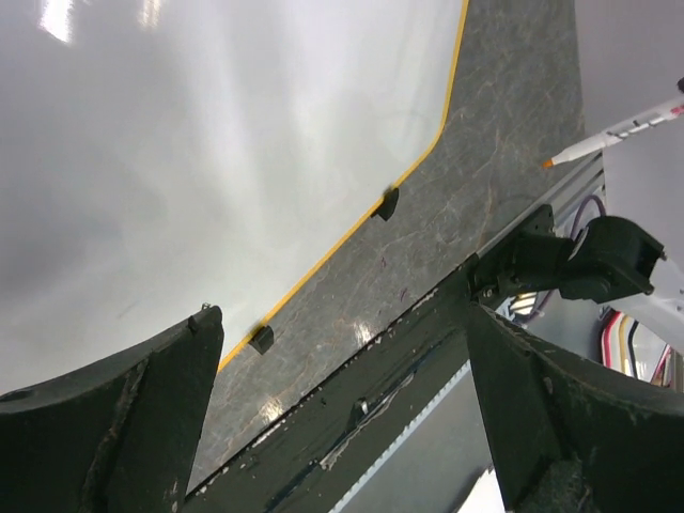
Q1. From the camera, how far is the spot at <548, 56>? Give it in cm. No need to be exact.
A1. 55 cm.

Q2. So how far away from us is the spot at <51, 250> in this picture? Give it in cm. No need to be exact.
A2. 14 cm.

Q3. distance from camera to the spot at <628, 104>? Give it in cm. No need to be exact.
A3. 62 cm.

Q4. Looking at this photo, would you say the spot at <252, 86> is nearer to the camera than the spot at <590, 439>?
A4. No.

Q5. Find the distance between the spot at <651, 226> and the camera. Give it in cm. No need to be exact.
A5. 71 cm.

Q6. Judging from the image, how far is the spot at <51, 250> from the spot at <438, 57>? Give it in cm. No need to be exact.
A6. 26 cm.

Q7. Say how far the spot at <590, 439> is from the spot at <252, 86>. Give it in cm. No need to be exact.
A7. 16 cm.

